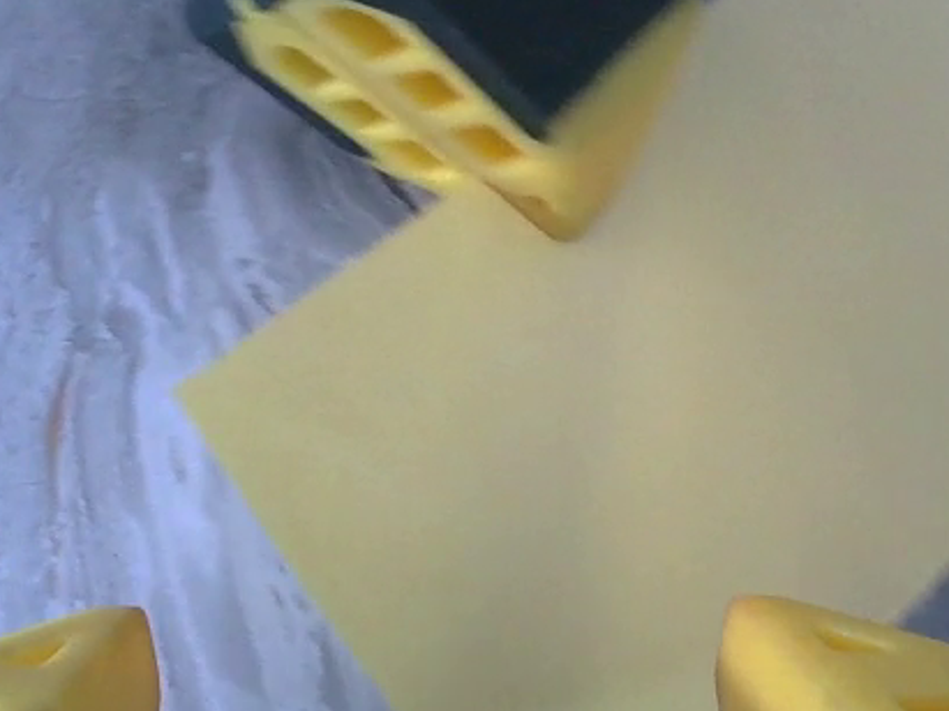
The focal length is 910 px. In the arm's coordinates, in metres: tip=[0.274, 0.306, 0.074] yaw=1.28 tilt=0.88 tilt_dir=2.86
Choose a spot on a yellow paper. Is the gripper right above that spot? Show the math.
Yellow paper: pixel (871, 275)
Going straight down, the gripper lands at: (445, 677)
Error right in the picture ≈ 0.081 m
Error up in the picture ≈ 0.068 m
Picture right, in the arm's axes = (cos(yaw), sin(yaw)) = (cos(1.28), sin(1.28)) = (0.287, 0.958)
Picture up, in the arm's axes = (-sin(yaw), cos(yaw)) = (-0.958, 0.287)
Move = error right * picture right + error up * picture up = 0.081 * (0.287, 0.958) + 0.068 * (-0.958, 0.287) = (-0.042, 0.097) m
Goal = tip + move = (0.274, 0.306) + (-0.042, 0.097) = (0.232, 0.403) m
Length of the move = sqrt((-0.042)^2 + 0.097^2) = 0.106 m
Lined up (within 0.02 m)? 0.106 >= 0.02, so no
